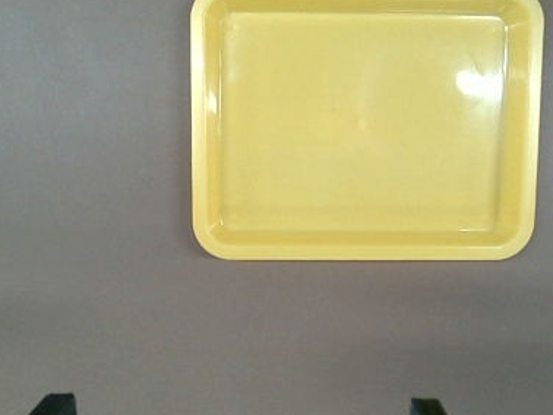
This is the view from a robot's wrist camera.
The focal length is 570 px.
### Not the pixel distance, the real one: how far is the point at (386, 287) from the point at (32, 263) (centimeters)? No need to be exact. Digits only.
37

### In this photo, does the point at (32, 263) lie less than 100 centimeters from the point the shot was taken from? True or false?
True.

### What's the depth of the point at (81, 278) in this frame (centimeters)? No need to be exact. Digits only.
59

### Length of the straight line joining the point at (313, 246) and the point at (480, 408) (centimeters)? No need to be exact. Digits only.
25

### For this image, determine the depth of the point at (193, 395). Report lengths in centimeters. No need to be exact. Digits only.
60

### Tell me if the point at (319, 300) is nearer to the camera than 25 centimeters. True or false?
False.

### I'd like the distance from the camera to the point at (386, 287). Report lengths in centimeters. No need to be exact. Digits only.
59

